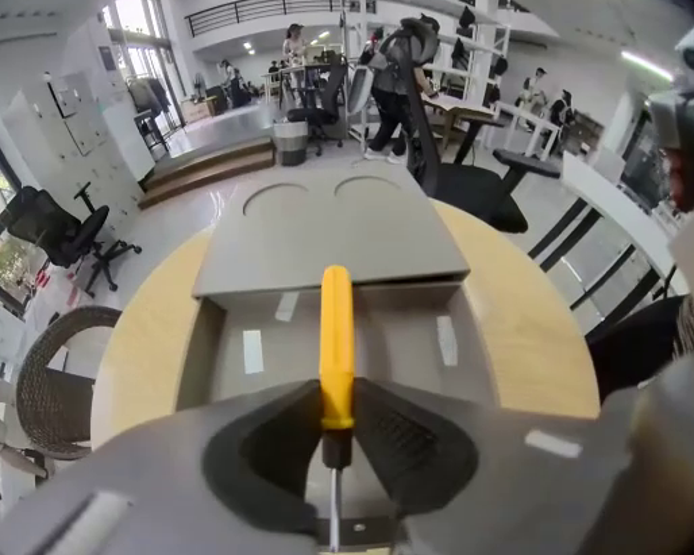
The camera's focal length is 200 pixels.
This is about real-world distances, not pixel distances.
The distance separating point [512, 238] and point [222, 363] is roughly 1.91 meters.
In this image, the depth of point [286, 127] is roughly 1.76 meters.
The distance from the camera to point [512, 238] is 1.38 meters.
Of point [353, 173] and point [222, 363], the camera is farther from point [353, 173].
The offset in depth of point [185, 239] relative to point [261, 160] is -0.61 meters.
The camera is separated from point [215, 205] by 1.65 meters.
